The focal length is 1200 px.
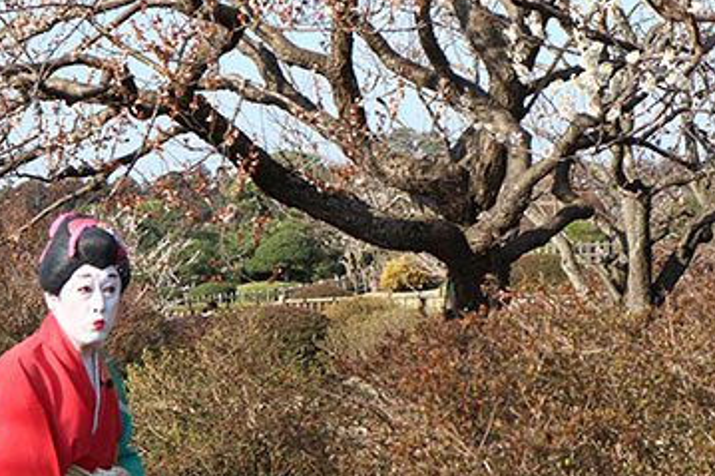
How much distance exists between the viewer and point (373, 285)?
2290cm

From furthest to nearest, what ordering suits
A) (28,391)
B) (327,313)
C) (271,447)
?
(327,313) → (271,447) → (28,391)

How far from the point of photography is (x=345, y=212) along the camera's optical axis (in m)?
7.46

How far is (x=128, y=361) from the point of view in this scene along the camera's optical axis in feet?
41.3

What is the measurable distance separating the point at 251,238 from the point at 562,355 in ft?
9.15

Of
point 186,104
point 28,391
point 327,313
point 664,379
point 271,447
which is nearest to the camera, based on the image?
point 28,391

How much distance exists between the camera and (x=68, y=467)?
10.6ft

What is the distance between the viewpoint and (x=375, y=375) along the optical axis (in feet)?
16.5

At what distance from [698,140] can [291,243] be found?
65.3 feet

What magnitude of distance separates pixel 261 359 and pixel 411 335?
308 cm

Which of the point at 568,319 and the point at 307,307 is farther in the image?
the point at 307,307

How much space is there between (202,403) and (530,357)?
13.2 feet

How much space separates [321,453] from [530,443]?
288 centimetres

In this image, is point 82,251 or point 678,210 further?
point 678,210

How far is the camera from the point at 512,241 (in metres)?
8.73

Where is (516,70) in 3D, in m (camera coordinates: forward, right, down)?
(7.95, 1.05, -1.11)

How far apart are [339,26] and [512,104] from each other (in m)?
1.62

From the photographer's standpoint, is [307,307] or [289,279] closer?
[307,307]

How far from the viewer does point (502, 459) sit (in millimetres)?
3970

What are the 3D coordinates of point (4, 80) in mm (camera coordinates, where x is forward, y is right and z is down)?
(5864, -1742, -778)

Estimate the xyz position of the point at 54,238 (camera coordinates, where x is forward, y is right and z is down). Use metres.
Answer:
(3.43, -0.87, 0.00)

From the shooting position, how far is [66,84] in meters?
6.48

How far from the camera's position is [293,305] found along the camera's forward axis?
1374 centimetres
